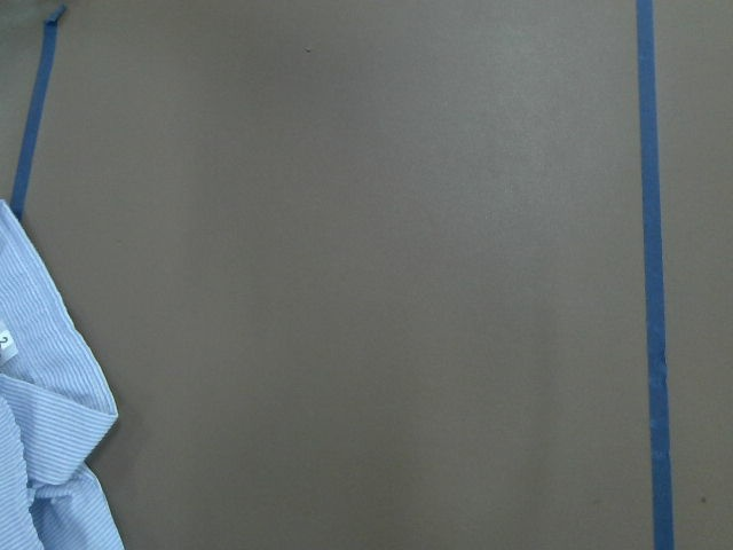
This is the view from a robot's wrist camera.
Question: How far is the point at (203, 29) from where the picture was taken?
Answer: about 14.2 inches

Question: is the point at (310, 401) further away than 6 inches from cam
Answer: yes

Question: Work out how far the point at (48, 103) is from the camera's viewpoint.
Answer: about 14.2 inches

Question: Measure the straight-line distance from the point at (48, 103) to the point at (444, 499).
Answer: about 14.2 inches

